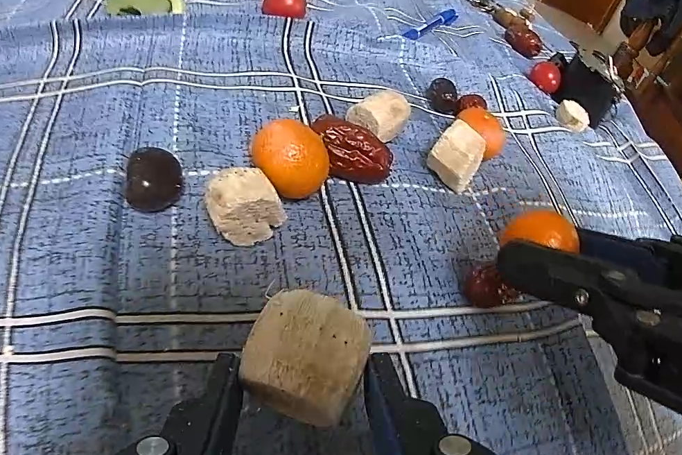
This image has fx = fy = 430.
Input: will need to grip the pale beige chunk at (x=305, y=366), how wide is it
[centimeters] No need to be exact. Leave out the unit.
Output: 3
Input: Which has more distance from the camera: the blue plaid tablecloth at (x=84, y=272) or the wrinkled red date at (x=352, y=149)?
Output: wrinkled red date
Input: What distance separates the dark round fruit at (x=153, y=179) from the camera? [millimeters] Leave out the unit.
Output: 163
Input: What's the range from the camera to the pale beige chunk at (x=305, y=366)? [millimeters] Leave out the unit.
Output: 104
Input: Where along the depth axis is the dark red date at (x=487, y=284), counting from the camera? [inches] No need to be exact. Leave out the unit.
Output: 7
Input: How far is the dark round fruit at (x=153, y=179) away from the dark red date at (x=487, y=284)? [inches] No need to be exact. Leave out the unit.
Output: 6
